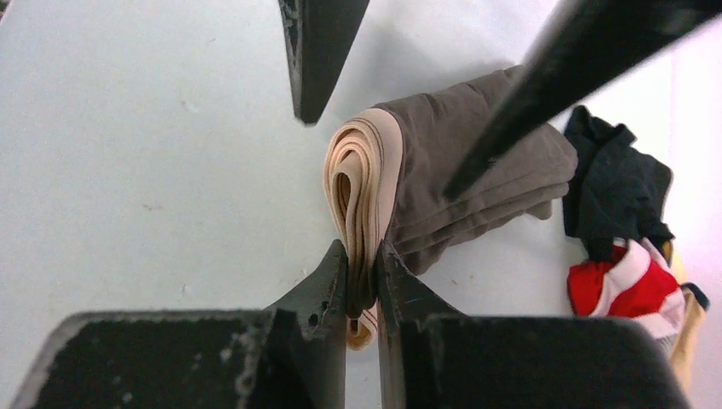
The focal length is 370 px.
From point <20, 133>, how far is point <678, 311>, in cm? approximately 44 centimeters
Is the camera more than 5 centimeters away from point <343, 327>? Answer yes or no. yes
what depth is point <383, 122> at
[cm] approximately 12 centimeters
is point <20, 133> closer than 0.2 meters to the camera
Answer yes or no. yes
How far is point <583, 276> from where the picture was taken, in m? approximately 0.32 meters
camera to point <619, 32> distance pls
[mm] approximately 64 millimeters
